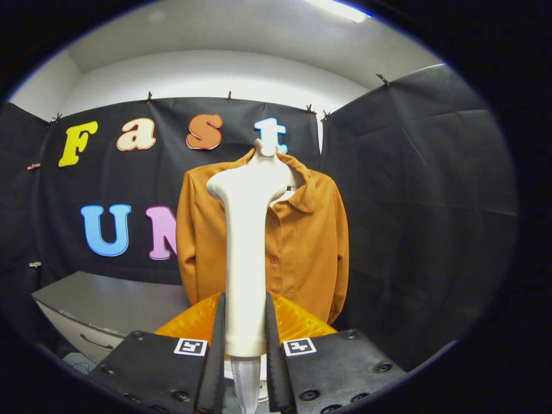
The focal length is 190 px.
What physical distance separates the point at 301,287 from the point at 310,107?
1.354 metres

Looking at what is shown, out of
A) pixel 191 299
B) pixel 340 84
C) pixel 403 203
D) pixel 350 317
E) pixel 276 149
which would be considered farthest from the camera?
pixel 340 84

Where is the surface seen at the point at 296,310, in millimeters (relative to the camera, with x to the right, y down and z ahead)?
(16, 76, 103)

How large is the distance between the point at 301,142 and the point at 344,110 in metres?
0.395

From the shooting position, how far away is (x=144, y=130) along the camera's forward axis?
751 mm

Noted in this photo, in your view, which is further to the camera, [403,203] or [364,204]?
[364,204]

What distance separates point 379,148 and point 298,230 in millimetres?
669

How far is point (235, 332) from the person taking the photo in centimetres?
9.3

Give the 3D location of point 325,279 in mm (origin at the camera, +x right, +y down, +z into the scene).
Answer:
(138, 216, 453)

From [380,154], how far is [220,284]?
86.7cm

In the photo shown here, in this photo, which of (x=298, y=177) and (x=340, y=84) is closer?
(x=298, y=177)

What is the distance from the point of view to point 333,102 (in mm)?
1291

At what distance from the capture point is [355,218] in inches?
35.42

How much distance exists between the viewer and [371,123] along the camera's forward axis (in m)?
0.789

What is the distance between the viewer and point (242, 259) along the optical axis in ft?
0.422

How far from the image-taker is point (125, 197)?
71.8cm

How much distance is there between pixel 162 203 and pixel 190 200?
22.11 inches

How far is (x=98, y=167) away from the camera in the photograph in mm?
627

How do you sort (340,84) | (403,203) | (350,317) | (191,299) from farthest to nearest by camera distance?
1. (340,84)
2. (350,317)
3. (403,203)
4. (191,299)

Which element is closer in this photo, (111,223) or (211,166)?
(211,166)

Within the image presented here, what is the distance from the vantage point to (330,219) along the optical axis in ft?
1.565

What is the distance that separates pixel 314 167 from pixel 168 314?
1182 mm

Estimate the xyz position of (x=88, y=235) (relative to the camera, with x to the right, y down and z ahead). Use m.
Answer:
(-0.953, 0.159, 0.591)
